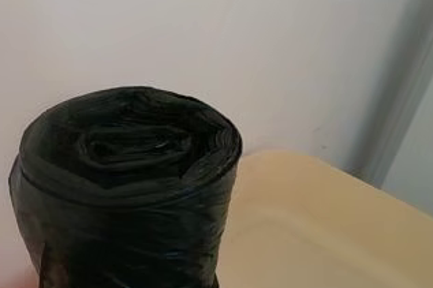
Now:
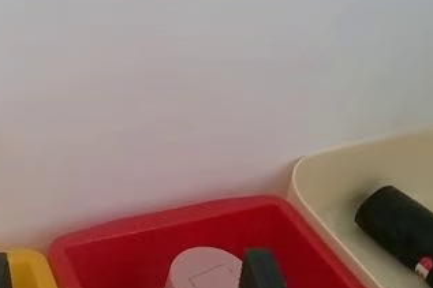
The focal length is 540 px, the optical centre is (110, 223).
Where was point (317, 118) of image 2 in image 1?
hidden
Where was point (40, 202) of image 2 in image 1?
out of view
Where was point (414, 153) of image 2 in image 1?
hidden
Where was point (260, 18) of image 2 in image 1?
out of view
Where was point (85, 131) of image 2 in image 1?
out of view
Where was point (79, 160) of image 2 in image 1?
out of view
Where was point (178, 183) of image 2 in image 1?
out of view
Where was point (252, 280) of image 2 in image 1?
on the gripper
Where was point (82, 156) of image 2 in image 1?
out of view
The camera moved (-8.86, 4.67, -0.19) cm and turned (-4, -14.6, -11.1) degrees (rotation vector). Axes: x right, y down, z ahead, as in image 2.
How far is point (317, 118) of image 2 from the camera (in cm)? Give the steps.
Same point in image 1: hidden, so can't triangulate
Depth ≈ 40.2 cm
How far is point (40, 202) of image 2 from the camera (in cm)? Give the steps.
Same point in image 1: out of view, so can't triangulate
Depth ≈ 32.0 cm
